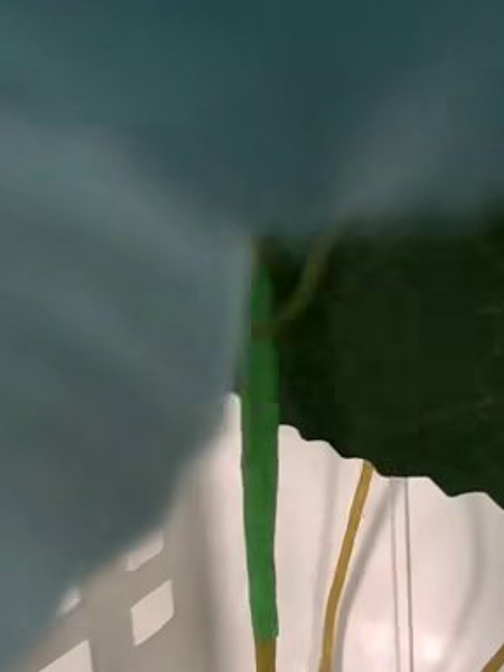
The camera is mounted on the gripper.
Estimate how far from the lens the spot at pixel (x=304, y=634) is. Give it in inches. Estimated at 8.5in.
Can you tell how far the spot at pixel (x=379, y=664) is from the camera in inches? It's roughly 8.1in from the lens.
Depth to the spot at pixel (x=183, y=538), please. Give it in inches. Estimated at 8.8in.
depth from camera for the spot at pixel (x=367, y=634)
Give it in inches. I'd say 8.1in.
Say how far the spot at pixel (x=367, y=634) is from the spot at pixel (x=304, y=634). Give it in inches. Around 0.9in.
